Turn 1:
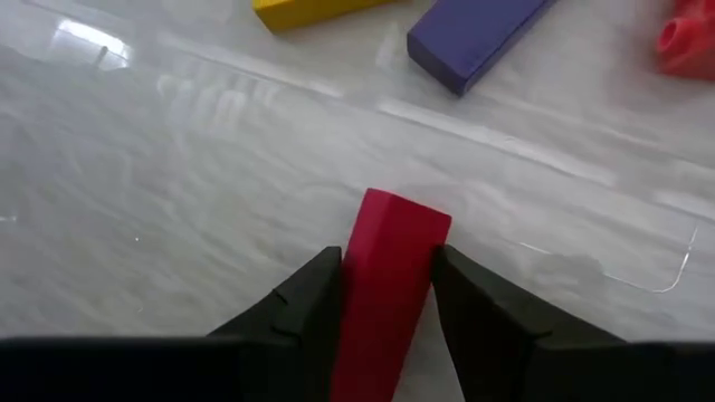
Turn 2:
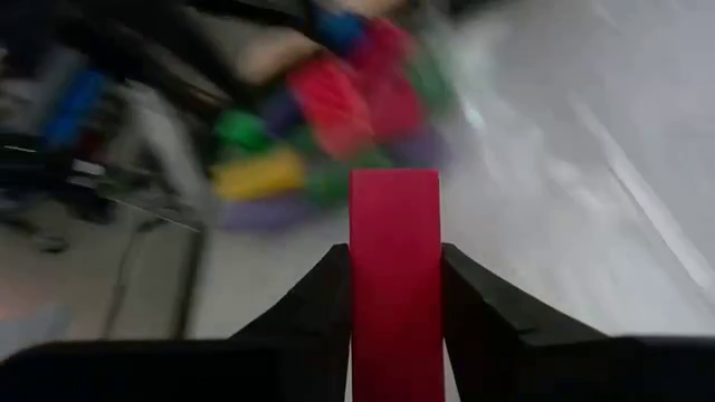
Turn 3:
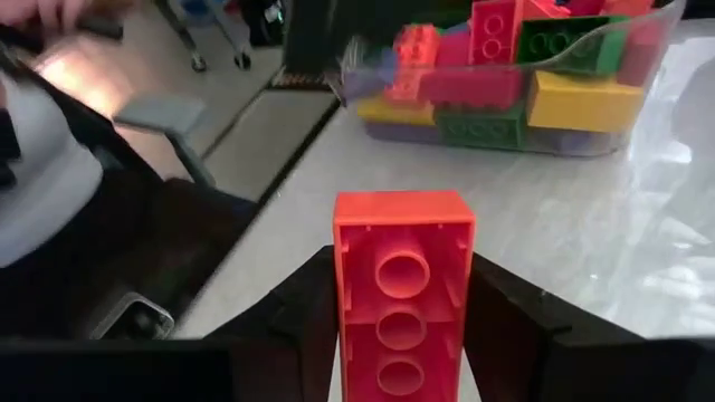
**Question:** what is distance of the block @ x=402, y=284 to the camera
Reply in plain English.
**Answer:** In camera coordinates, the block @ x=402, y=284 has a depth of 8.8 cm.

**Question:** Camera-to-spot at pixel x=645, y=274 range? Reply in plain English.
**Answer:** Seen from the camera, the spot at pixel x=645, y=274 lies at a depth of 20.1 cm.

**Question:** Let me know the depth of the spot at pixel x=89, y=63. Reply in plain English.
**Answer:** Judging by eye, the spot at pixel x=89, y=63 is 213.3 cm from the camera.

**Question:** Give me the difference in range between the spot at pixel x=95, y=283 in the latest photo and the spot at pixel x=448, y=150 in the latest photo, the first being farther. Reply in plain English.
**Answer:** The spot at pixel x=95, y=283 in the latest photo is more remote from the camera than the spot at pixel x=448, y=150 in the latest photo by 29.1 cm.

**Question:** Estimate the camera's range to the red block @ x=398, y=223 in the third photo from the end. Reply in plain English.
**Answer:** Along the camera's viewing axis, the red block @ x=398, y=223 in the third photo from the end is 9.7 cm out.

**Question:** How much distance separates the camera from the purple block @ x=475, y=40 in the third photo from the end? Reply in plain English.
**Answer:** The purple block @ x=475, y=40 in the third photo from the end has a depth from the camera of 10.1 cm.

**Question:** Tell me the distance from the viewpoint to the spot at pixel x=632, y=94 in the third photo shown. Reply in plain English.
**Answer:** The estimated depth of the spot at pixel x=632, y=94 in the third photo shown from the camera is 22.6 cm.

